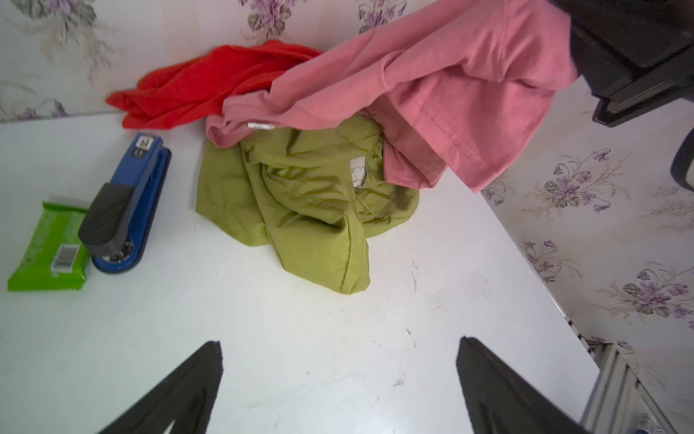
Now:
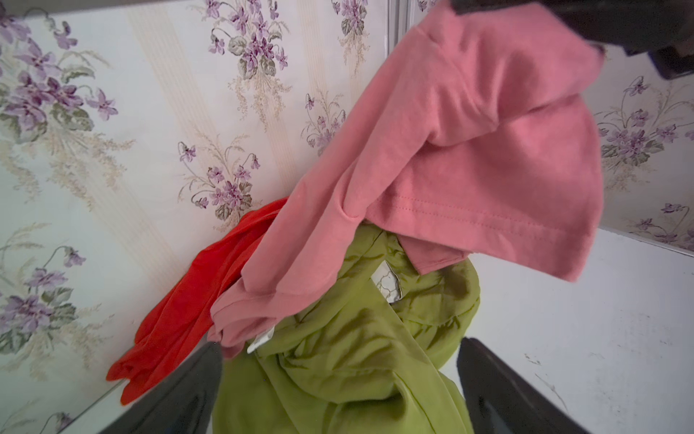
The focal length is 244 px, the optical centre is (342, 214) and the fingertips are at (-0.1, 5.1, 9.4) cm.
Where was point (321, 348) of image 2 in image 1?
[300, 178]
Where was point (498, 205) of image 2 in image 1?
[468, 134]
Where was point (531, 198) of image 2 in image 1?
[487, 138]
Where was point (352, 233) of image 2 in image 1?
[378, 94]
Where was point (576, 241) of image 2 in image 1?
[489, 172]
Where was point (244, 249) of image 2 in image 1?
[266, 71]
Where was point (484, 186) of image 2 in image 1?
[469, 118]
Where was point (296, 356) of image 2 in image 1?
[278, 174]
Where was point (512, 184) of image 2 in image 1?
[483, 124]
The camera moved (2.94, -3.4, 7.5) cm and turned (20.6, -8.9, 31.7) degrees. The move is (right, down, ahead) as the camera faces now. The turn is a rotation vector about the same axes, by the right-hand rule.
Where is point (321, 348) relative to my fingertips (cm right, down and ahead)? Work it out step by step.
Same point in image 1: (300, 178)
Lens distortion: small, but non-square pixels can throw off triangulation
Estimated depth: about 23.3 cm
Right of the camera: about -2.0 cm
Down from the camera: about 12.0 cm
Offset = (right, down, depth) - fingertips = (-2.0, 12.0, 23.3) - (-0.1, 5.1, 9.4) = (-1.9, 6.9, 13.9) cm
Between the fingers? no
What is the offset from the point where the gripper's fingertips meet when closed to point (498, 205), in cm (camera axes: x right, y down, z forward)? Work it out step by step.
Same point in image 1: (468, 134)
Lens distortion: small, but non-square pixels can throw off triangulation
Estimated depth: about 12.1 cm
Right of the camera = (x - centre x) * depth / focal length = (498 - 342) * 12.1 / 244 = 7.7 cm
Down from the camera = (y - centre y) * depth / focal length = (205 - 214) * 12.1 / 244 = -0.4 cm
Offset = (right, down, depth) - fingertips = (7.7, -0.4, 12.1) - (-0.1, 5.1, 9.4) = (7.8, -5.5, 2.7) cm
Between the fingers? no
